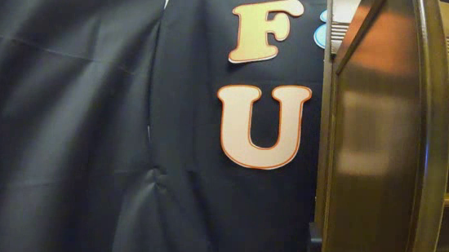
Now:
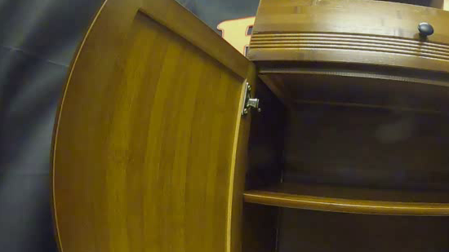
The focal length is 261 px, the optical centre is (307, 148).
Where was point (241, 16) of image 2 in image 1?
[257, 1]
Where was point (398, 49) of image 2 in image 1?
out of view
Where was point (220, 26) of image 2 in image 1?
[237, 11]
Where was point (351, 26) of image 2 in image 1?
hidden
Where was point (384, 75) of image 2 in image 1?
out of view
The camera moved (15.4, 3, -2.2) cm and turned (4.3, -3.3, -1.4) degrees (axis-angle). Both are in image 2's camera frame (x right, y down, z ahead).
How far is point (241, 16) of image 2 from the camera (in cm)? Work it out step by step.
Same point in image 1: (257, 1)
Lens distortion: too large to triangulate
Depth ≈ 94.7 cm
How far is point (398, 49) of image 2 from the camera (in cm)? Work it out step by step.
Same point in image 1: out of view, so can't triangulate
Depth ≈ 36.0 cm
